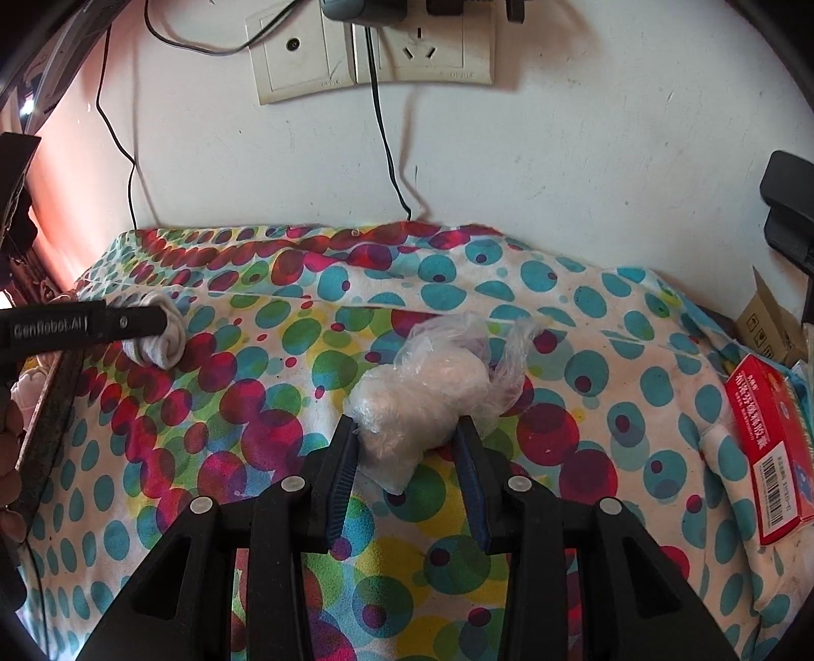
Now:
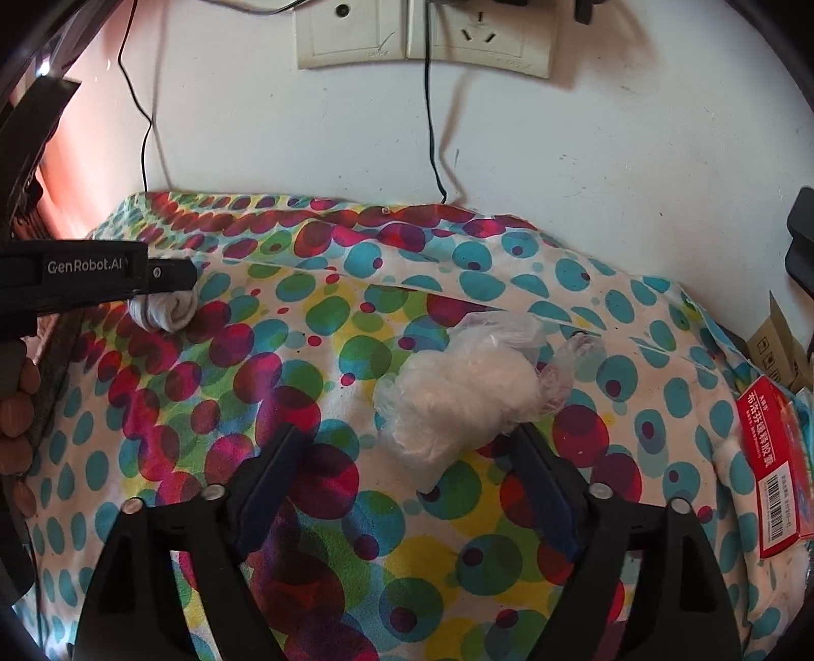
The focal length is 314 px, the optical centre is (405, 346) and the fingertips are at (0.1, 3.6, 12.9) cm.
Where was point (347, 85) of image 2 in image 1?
[306, 115]
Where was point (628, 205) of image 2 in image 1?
[591, 199]
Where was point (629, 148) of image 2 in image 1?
[583, 141]
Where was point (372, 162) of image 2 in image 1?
[339, 187]
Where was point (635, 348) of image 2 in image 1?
[605, 341]
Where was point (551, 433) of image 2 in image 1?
[516, 434]
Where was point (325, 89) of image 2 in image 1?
[287, 122]
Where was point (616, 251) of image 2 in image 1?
[586, 247]
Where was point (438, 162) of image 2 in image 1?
[399, 180]
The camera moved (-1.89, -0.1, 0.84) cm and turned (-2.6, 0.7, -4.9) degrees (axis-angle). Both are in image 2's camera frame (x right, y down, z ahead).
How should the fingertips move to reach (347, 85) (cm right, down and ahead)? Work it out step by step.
In image 1: (306, 115)
Lens distortion: too large to triangulate
Depth by eye: about 15.8 cm
Right of the camera: about -4.0 cm
Down from the camera: about -18.0 cm
Offset = (right, down, depth) - fingertips = (-4.0, -18.0, 15.8) - (0.1, 3.6, 12.9) = (-4.1, -21.6, 2.9) cm
Would the fingertips close on that exact spot? no
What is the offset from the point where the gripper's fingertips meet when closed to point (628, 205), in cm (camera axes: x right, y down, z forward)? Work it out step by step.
In image 1: (591, 199)
Lens distortion: too large to triangulate
Depth by eye: about 15.3 cm
Right of the camera: about 14.7 cm
Down from the camera: about -9.3 cm
Offset = (right, down, depth) - fingertips = (14.7, -9.3, 15.3) - (0.1, 3.6, 12.9) = (14.6, -12.9, 2.4) cm
Would the fingertips close on that exact spot? no
